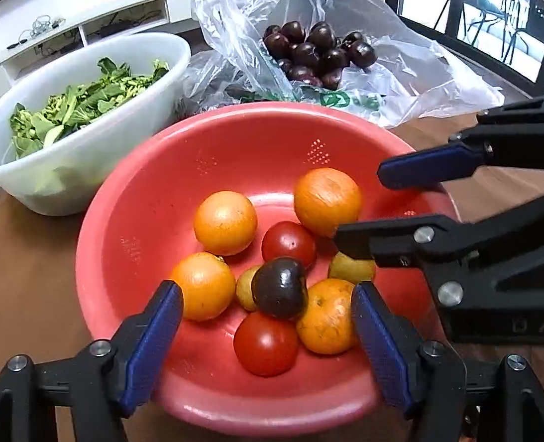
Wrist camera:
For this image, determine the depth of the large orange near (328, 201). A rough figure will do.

~16 centimeters.

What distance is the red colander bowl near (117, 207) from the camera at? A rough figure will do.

~15 centimeters.

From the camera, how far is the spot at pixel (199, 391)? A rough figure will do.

~9 centimeters.

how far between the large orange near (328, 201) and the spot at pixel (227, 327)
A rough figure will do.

~9 centimeters.

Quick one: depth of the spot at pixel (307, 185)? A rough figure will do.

~17 centimeters.

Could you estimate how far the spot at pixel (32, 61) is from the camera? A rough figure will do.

~126 centimeters.

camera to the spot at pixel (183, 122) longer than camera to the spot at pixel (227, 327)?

Yes.

